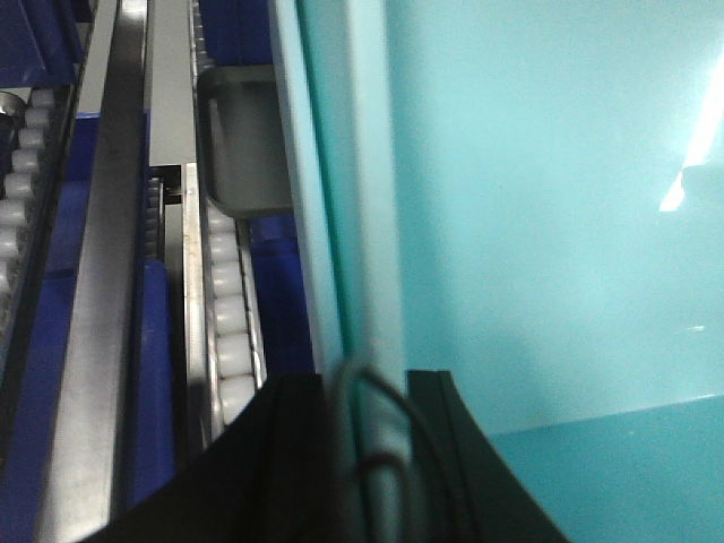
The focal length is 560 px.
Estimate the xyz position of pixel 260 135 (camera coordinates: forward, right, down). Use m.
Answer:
(0.555, -0.087, -0.110)

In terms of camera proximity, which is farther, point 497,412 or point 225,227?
point 225,227

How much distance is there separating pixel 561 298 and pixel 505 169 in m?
0.054

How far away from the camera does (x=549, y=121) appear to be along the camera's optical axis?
0.582 ft

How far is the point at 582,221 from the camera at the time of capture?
185 mm

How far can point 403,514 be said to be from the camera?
79mm

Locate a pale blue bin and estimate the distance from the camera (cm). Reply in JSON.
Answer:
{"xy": [544, 226], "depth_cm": 18.3}

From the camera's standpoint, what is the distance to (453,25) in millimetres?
198

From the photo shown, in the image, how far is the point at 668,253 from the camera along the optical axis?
8.12 inches

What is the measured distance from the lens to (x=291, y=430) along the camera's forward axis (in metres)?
0.089

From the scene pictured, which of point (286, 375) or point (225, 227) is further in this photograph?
point (225, 227)

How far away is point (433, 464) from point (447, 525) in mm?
13

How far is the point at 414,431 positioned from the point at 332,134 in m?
0.059

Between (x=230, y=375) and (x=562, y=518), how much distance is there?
0.245m

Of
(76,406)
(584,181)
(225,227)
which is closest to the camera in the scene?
(584,181)

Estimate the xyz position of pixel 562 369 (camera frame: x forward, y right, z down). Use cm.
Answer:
(21.4, 8.1, 4.7)

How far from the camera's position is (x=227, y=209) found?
1.563 ft

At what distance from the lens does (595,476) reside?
8.49 inches
